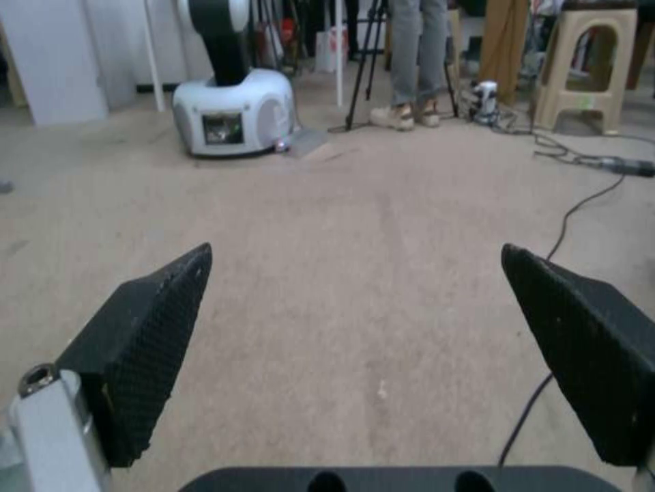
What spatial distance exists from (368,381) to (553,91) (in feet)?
5.379

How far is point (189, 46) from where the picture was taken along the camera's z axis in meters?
2.275

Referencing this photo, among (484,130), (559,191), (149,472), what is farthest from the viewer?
(484,130)

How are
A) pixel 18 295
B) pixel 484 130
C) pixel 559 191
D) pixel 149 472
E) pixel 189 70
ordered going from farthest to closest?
pixel 189 70
pixel 484 130
pixel 559 191
pixel 18 295
pixel 149 472

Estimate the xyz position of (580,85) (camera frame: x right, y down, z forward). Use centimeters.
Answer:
(126.2, -59.0, 169.2)

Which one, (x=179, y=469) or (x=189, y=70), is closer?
(x=179, y=469)

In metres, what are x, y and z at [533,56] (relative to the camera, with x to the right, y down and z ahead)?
(1.326, -0.901, 2.181)

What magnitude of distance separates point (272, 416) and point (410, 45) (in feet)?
4.646

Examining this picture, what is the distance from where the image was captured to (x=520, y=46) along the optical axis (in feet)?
6.440

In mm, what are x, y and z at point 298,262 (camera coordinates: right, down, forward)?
(-78, 38, 851)

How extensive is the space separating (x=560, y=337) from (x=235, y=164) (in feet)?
4.420

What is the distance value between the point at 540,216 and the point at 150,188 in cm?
128.2

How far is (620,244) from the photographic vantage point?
2.969 feet

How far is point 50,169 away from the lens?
1306 millimetres

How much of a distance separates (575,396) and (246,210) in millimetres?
1020

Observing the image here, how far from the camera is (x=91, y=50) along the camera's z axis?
1.718m

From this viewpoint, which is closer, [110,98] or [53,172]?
[53,172]

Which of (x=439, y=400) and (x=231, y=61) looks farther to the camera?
(x=231, y=61)

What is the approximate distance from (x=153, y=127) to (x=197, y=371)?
4.716 ft

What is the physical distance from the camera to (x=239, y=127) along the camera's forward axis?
1.337 m

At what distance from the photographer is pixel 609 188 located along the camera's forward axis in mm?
1142

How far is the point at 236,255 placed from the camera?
87.1 centimetres

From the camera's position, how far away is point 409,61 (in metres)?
1.569
